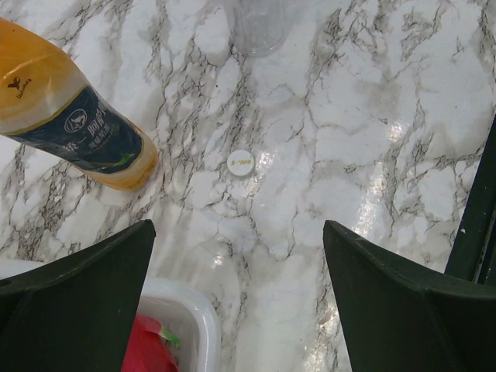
1. If the hand sits mid-frame, which side of it, left or right, has more room to spare because of the bottle at pixel (x=54, y=112)? Answer in JSON.
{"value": "right"}
2. If a robot asked for the leftmost of the white cap at pixel (x=240, y=160) and the bottle at pixel (x=54, y=112) picked the white cap at pixel (x=240, y=160), did it make a mistake? Answer in JSON.
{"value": "yes"}
3. If the gripper always grabs whichever remaining object is closest to the camera, would it grab the white cap at pixel (x=240, y=160) later than the bottle at pixel (x=54, y=112)? Answer in JSON.
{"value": "yes"}
